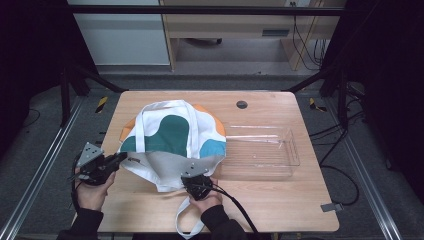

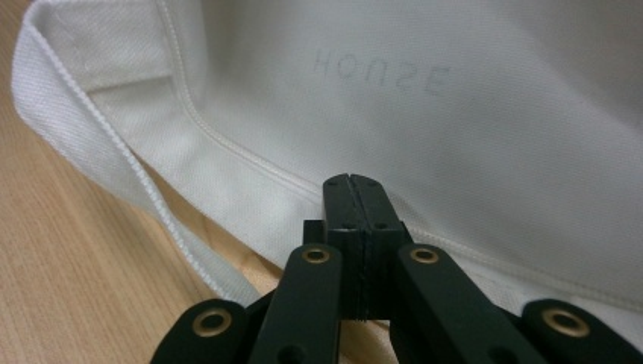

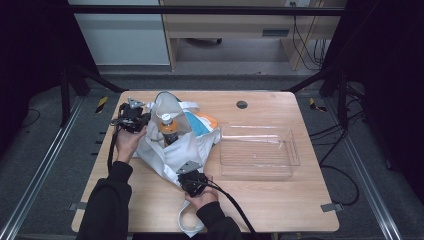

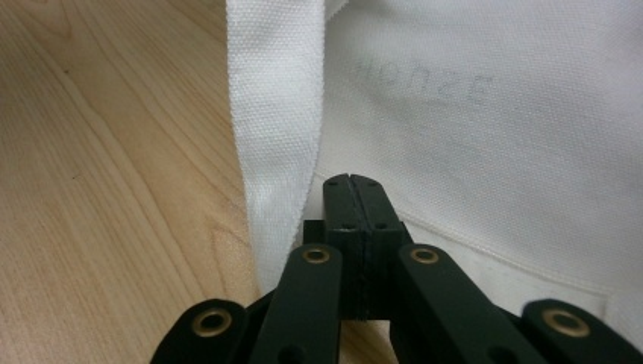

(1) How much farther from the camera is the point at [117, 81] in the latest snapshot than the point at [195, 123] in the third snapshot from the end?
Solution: 2.5 centimeters
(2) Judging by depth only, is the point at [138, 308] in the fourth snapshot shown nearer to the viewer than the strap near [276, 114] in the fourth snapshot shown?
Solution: no
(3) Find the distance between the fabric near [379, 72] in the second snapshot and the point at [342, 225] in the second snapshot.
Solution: 6.7 centimeters
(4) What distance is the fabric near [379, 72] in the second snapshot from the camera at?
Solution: 12.0 centimeters
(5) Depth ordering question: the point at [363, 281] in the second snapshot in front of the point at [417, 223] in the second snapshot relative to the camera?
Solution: yes
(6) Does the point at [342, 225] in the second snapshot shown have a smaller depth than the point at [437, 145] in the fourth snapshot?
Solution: yes
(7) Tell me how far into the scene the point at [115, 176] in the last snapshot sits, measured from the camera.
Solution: 12.7 centimeters
